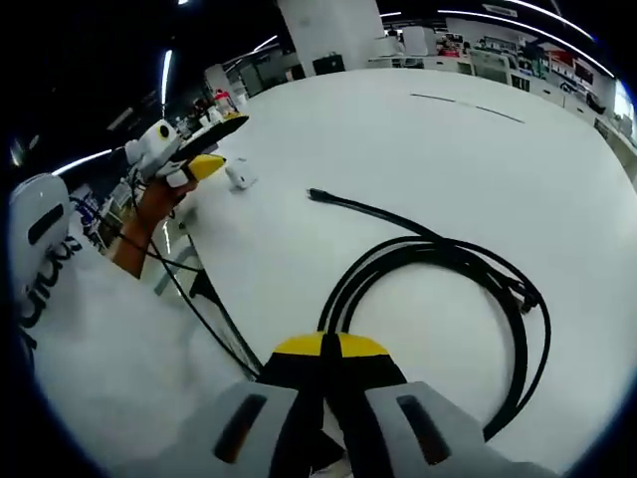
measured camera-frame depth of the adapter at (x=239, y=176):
27.6 centimetres
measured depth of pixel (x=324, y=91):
65.8 centimetres
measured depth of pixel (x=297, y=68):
301.8 centimetres
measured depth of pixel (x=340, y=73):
98.4 centimetres
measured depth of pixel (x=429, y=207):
18.0 centimetres
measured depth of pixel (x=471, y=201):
17.0 centimetres
